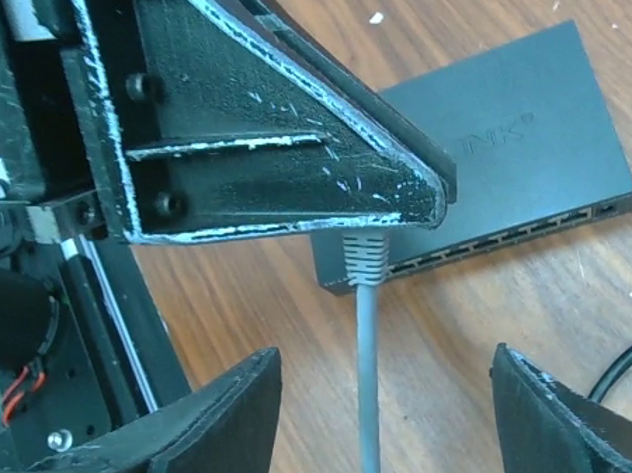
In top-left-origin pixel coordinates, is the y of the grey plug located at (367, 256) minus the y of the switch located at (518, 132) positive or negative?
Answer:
positive
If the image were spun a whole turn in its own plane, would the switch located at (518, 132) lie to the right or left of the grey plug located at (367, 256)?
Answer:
right
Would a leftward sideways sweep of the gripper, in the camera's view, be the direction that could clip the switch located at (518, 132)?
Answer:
no
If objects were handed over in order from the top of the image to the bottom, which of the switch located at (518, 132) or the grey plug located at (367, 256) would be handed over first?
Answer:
the switch
